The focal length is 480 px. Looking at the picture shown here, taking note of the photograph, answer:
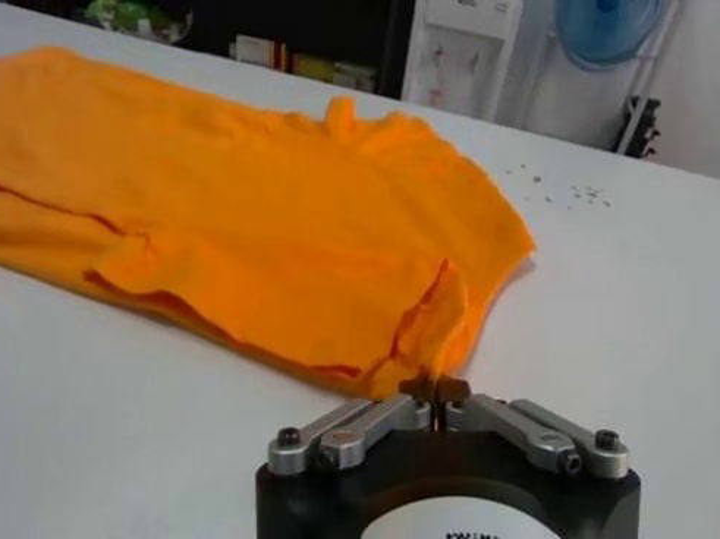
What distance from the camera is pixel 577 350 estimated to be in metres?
0.26

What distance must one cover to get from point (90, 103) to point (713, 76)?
188.1 centimetres

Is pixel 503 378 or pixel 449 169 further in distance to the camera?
pixel 449 169

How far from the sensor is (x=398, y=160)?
0.43 meters

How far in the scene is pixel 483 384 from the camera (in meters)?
0.25

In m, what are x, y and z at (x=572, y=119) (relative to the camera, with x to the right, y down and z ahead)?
(0.789, -0.557, 1.706)

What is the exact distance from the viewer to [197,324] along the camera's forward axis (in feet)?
0.88

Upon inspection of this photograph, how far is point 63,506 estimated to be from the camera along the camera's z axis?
173mm

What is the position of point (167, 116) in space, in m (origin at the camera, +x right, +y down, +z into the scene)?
(-0.170, -0.137, 0.447)

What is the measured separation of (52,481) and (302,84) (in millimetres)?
530

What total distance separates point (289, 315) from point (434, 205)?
15.9 centimetres

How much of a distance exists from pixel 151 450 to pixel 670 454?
0.23 m

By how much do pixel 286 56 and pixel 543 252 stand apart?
1720 mm

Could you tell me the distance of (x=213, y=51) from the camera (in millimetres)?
1942

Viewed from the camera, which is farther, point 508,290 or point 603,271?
point 603,271

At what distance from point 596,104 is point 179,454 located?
73.07 inches

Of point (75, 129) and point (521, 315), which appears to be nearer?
point (521, 315)

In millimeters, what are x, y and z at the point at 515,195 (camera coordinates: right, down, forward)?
(140, -66, 419)

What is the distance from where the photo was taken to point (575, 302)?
297mm

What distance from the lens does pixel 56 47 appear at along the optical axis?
55.0cm

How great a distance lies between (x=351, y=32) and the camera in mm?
1756

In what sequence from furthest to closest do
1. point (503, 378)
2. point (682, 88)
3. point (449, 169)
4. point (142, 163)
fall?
1. point (682, 88)
2. point (449, 169)
3. point (142, 163)
4. point (503, 378)

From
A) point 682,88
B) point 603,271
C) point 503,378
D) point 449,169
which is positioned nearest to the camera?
point 503,378
